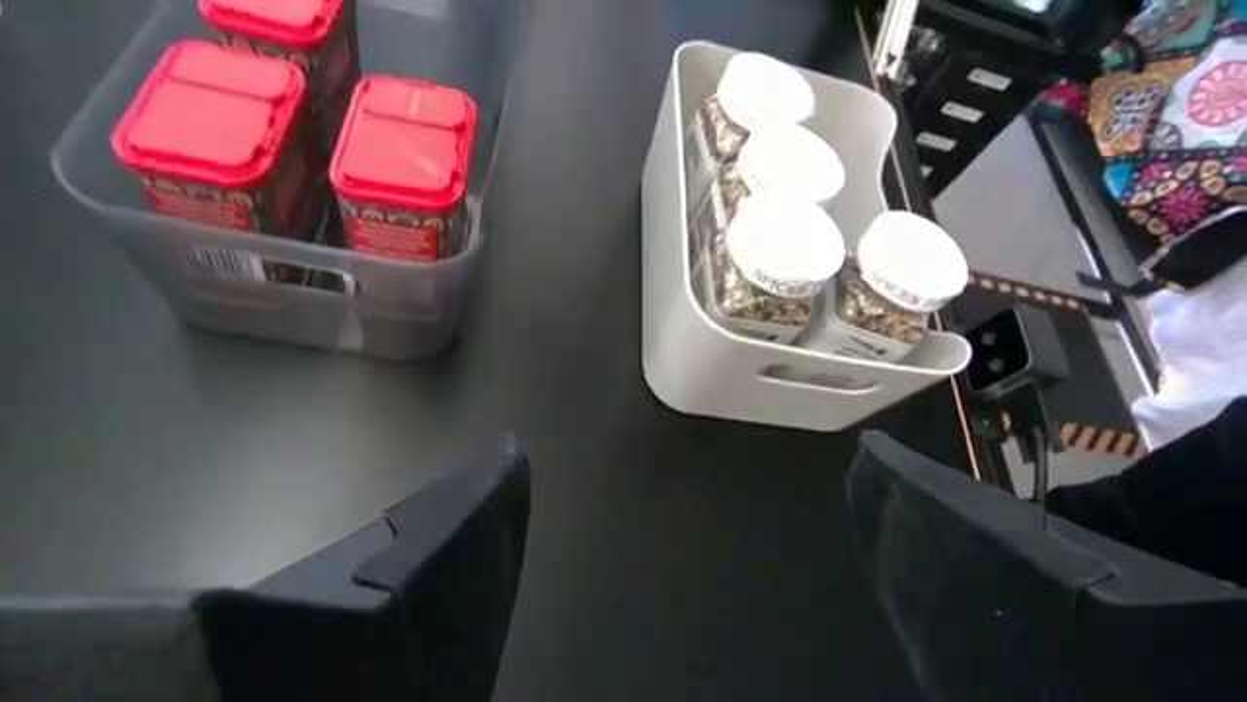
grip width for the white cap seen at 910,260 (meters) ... 0.05
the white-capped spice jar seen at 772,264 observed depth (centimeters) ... 24
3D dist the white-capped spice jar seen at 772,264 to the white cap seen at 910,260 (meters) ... 0.07
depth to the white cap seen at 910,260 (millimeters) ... 258
